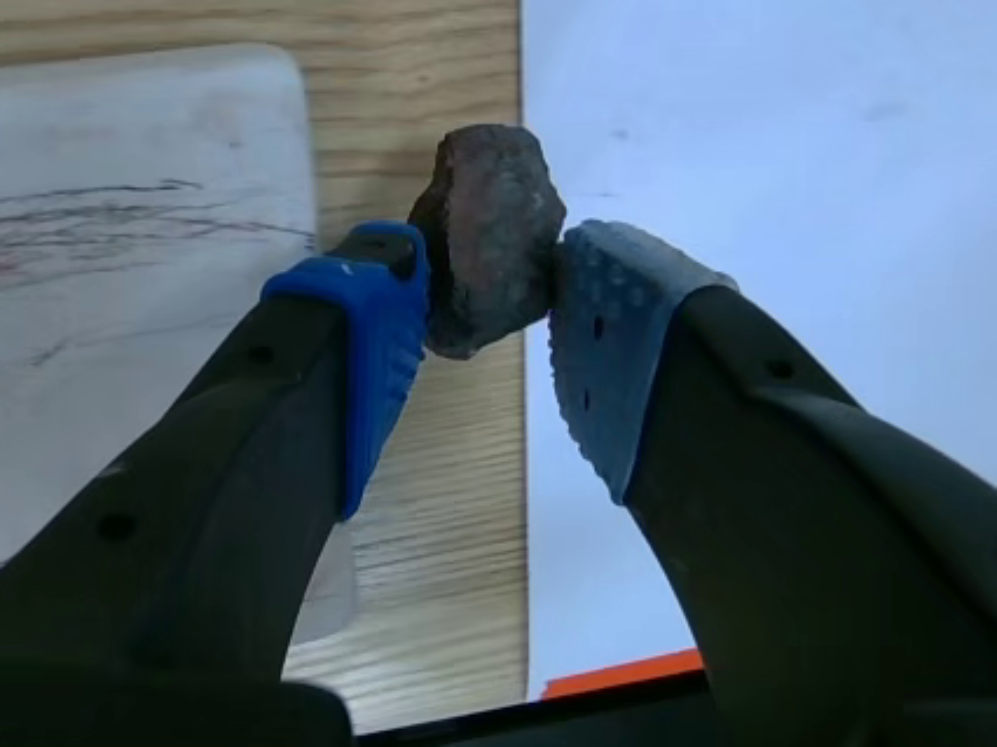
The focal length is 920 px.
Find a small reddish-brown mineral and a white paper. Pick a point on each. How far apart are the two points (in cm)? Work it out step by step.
Small reddish-brown mineral: at (490, 232), depth ~ 14.1 cm
White paper: at (801, 94), depth ~ 13.4 cm
Difference in the image plane ~ 4.9 cm
Depth difference = 14.1 - 13.4 = 0.7 cm
Straight-line distance = sqrt(difference in the image plane**2 + depth difference**2) = sqrt(4.9**2 + 0.7**2) = 4.9 cm
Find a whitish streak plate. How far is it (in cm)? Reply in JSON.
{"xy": [54, 307], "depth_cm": 12.3}
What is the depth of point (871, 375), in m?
0.163
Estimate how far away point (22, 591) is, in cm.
7.2
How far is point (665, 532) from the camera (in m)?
0.120
